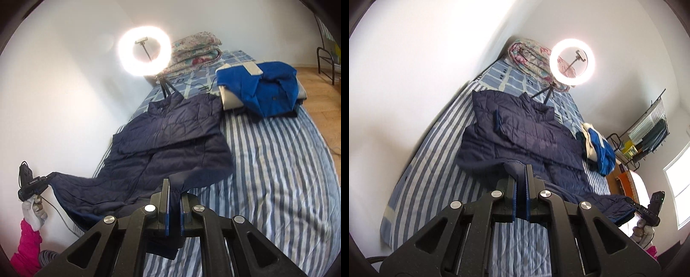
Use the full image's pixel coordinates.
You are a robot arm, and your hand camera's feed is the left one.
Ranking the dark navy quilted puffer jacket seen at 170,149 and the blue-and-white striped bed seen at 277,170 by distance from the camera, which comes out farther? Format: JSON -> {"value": "dark navy quilted puffer jacket"}
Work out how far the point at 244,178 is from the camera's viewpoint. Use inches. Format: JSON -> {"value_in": 10.1}
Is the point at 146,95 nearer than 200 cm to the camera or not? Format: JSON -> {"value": true}
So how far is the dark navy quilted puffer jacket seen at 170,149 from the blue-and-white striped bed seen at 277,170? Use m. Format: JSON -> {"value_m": 0.308}
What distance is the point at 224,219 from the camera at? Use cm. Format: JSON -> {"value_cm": 6.8}
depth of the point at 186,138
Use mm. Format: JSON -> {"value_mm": 390}
